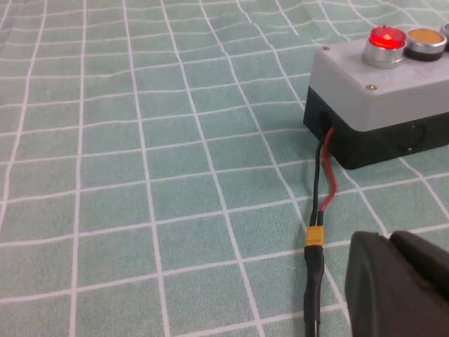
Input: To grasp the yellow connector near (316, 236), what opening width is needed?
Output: Best guess: 0.010 metres.
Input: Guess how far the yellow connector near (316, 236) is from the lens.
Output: Somewhere near 0.261 metres.
